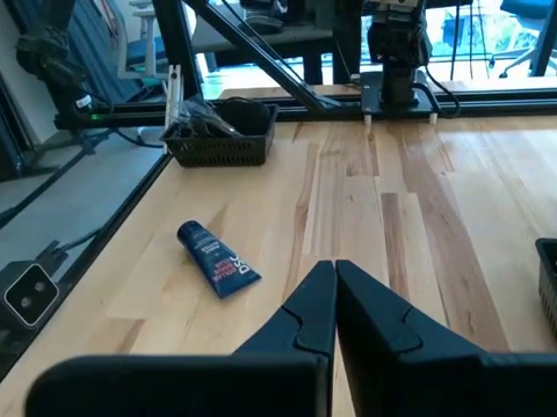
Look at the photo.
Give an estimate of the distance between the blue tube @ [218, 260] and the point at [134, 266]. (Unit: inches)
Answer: 4.0
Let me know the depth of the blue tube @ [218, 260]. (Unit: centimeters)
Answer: 37.8
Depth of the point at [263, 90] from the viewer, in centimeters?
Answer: 78.4
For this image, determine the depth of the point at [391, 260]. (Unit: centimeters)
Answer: 37.1
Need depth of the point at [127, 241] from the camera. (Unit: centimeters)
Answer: 44.6
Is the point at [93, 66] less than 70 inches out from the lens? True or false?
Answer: False.
